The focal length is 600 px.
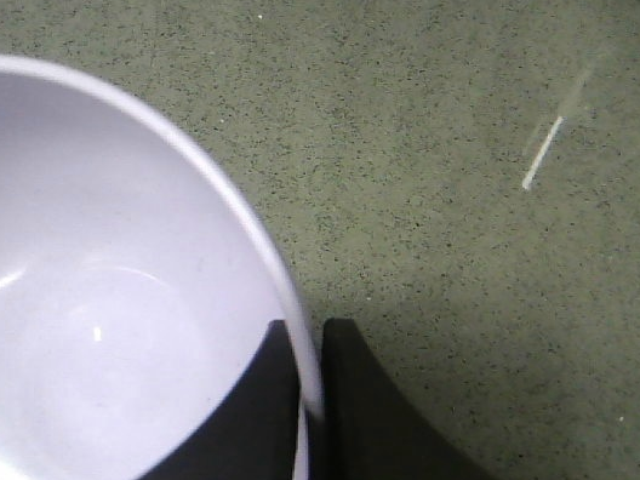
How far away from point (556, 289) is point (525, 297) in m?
0.024

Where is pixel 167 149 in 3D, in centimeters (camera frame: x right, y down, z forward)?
(-3.5, -2.1, 13.7)

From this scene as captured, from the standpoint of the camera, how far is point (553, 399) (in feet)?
1.280

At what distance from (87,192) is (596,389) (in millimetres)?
353

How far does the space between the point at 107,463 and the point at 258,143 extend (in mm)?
337

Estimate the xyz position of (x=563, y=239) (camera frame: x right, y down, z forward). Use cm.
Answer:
(17.6, -0.1, 44.0)

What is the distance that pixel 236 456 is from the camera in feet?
0.237

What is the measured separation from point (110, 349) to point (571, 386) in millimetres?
323

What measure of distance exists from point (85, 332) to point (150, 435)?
1.28 inches

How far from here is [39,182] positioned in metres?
0.153

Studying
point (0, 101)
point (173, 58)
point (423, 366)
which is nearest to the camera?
point (0, 101)

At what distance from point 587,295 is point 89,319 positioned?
0.357 m

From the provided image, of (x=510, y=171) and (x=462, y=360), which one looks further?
(x=510, y=171)

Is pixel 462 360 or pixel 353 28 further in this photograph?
pixel 353 28

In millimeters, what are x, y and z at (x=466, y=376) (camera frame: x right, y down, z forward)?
(94, 88, 396)

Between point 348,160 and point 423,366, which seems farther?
point 348,160

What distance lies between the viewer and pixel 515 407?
38.8 cm

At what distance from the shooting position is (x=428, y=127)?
482 millimetres

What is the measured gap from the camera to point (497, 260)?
0.432m

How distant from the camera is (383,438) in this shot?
77 millimetres

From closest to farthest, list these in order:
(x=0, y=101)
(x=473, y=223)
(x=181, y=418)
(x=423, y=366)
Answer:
(x=0, y=101) < (x=181, y=418) < (x=423, y=366) < (x=473, y=223)

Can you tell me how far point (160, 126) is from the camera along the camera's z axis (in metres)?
0.125

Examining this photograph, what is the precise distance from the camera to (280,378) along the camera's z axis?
92mm
